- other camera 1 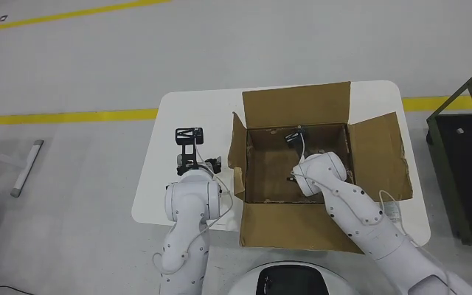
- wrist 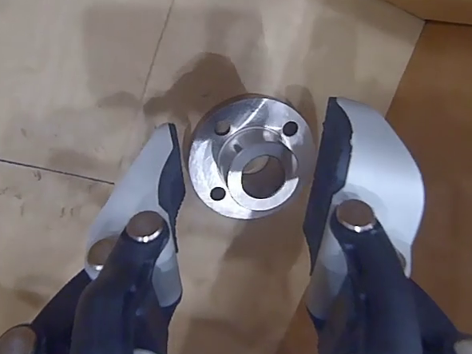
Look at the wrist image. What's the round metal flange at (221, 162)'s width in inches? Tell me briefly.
2.2 inches

